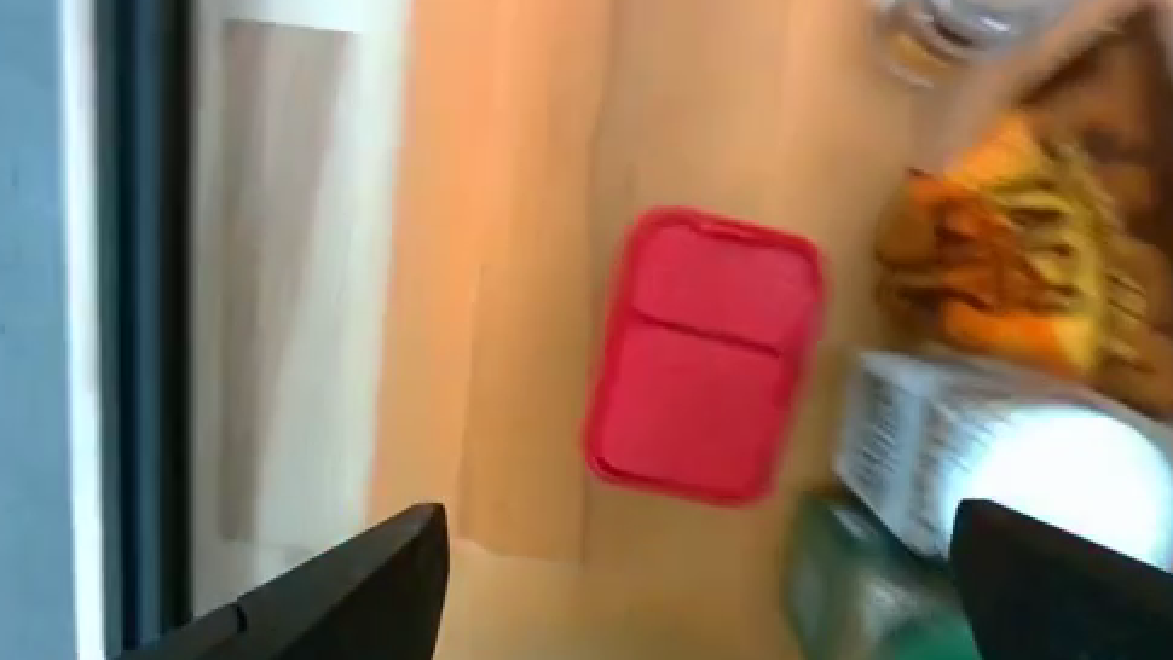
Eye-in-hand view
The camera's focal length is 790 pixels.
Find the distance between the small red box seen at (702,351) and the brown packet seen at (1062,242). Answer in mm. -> 90
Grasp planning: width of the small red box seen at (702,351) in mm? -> 46
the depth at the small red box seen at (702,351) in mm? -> 177
